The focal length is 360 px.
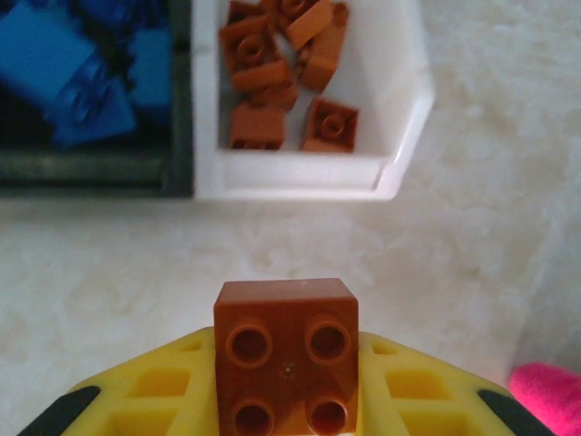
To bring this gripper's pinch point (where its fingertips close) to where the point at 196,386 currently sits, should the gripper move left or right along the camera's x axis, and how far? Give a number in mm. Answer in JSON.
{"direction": "left", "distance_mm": 17}

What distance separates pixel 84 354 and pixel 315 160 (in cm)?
16.6

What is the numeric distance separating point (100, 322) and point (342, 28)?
23.9cm

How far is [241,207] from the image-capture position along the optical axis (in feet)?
0.757

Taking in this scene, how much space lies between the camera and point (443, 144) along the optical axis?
274 millimetres

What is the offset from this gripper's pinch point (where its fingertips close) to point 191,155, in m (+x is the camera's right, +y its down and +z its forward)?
(-0.048, -0.067, 0.085)

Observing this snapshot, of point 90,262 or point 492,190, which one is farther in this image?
point 492,190

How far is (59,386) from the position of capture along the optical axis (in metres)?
0.190

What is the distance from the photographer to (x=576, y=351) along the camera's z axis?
260 mm

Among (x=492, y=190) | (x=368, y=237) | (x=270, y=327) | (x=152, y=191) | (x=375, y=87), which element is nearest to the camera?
(x=270, y=327)

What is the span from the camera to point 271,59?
21.0 cm

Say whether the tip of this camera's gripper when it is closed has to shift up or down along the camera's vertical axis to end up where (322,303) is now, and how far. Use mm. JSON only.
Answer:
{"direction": "up", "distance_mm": 17}

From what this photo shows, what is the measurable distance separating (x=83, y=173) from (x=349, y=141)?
6.05 inches

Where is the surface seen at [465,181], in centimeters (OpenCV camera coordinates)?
(13.8, -3.0, 27.1)

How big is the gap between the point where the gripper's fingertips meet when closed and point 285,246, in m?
0.139

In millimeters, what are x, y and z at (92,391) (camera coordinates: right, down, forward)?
(-34, 30, 62)

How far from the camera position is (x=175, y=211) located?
22.2 centimetres

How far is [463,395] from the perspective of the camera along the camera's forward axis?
6.2cm

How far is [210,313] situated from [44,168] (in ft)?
0.381

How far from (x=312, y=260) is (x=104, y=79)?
0.156 meters

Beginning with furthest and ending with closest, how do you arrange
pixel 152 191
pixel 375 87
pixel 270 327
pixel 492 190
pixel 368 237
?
pixel 492 190, pixel 368 237, pixel 375 87, pixel 152 191, pixel 270 327

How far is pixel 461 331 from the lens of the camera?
245mm

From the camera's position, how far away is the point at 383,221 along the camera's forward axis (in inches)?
9.83

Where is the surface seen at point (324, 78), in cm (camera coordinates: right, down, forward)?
(2.7, -9.6, 24.0)

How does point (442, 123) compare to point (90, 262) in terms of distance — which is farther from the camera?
point (442, 123)

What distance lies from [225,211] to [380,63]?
13.1 cm

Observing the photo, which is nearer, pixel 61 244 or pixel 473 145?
pixel 61 244
